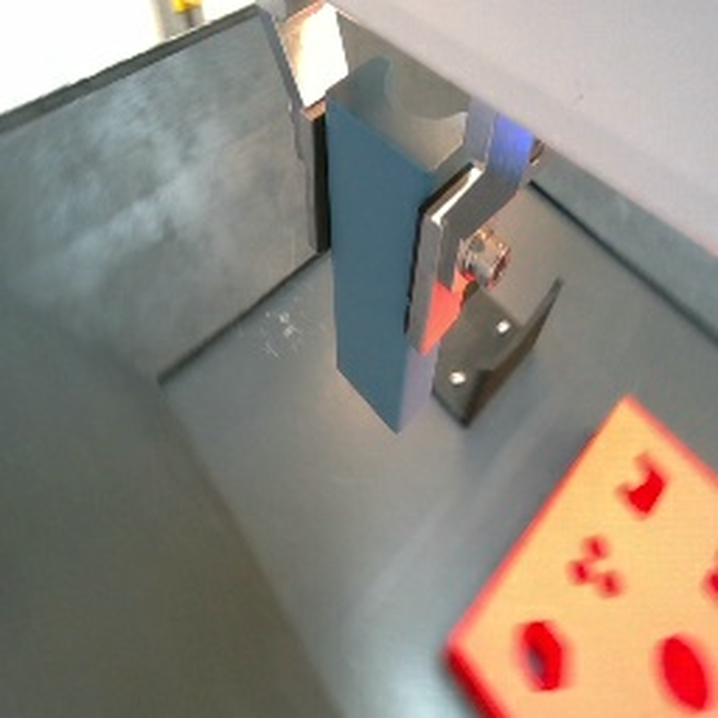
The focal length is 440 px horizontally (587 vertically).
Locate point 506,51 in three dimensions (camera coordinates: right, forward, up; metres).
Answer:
(0.025, 0.071, 0.038)

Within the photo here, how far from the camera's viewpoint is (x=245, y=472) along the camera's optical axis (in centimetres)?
39.8

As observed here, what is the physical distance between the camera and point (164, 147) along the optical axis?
1.402ft

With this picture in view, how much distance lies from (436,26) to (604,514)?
1.132 feet

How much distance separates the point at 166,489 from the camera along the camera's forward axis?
341mm

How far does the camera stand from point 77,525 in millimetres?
267

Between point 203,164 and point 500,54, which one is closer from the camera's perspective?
point 500,54

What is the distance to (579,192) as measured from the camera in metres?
0.56

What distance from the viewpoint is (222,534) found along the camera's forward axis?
35.0 centimetres

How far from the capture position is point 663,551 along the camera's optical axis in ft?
1.07

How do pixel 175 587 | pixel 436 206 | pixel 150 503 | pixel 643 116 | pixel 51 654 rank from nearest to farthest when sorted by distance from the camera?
1. pixel 643 116
2. pixel 436 206
3. pixel 51 654
4. pixel 175 587
5. pixel 150 503

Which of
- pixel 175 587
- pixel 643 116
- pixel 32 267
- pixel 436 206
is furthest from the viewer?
pixel 32 267

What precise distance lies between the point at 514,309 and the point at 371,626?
302mm

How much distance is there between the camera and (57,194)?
38.6cm

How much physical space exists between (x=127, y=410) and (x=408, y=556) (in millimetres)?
254

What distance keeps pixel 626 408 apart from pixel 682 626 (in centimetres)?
13.4

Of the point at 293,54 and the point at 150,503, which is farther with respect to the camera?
the point at 150,503

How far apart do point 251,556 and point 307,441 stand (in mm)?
94

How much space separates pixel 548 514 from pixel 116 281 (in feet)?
1.33

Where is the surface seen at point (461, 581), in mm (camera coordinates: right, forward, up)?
(91, 361, -136)

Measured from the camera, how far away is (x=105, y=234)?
40.4 cm

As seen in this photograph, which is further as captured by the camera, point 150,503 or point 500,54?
point 150,503

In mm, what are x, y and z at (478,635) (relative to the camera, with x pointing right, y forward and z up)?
(87, 297, -140)
